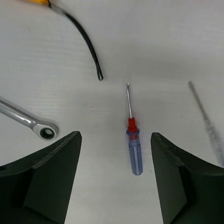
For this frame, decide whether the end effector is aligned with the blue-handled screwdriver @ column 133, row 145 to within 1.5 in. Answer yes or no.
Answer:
No.
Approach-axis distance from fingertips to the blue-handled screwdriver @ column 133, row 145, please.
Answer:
1.4 in.
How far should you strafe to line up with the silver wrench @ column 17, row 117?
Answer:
Left 4.6 in.
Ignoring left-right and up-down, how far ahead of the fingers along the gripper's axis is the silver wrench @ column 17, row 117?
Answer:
1.9 in.
